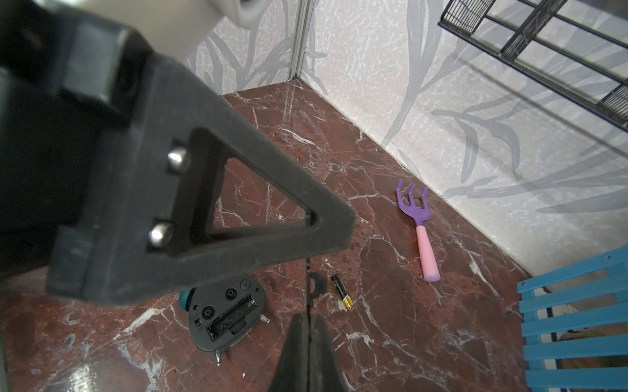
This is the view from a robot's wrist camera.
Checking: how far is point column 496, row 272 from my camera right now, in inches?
17.4 inches.
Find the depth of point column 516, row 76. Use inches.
15.6 inches.
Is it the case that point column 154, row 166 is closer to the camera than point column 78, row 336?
Yes.
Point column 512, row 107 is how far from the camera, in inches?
16.3 inches.
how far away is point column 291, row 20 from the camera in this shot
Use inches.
25.4 inches.
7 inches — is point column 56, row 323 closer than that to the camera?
No.
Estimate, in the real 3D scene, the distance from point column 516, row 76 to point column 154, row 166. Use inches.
22.5 inches.
